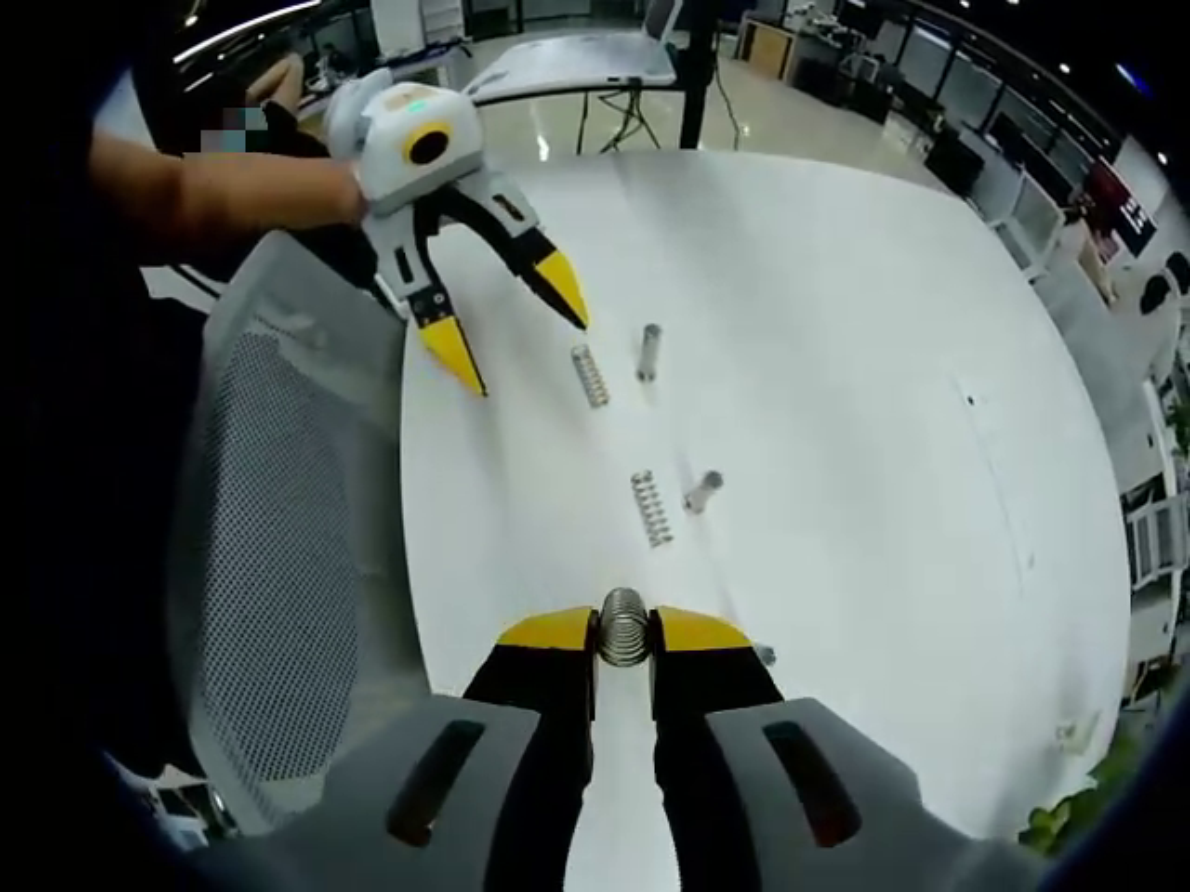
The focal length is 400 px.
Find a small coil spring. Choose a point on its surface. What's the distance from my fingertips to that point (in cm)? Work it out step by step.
Where the fingertips would meet: pixel (622, 620), depth ~ 12.5 cm
Small coil spring: pixel (646, 493), depth ~ 27.5 cm
Ahead = object depth - fingertip depth = 27.5 - 12.5 = 15.0 cm
Right of the fingertips ~ 2.1 cm
Down from the fingertips ~ -2.5 cm
Straight-line distance = sqrt(ahead**2 + right**2 + down**2) = sqrt(15.0**2 + 2.1**2 + (-2.5)**2) = 15.4 cm
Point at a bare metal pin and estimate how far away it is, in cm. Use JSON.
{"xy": [651, 344], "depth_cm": 26.7}
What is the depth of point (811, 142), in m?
1.945
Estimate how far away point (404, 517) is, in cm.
26.7
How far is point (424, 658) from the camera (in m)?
0.227
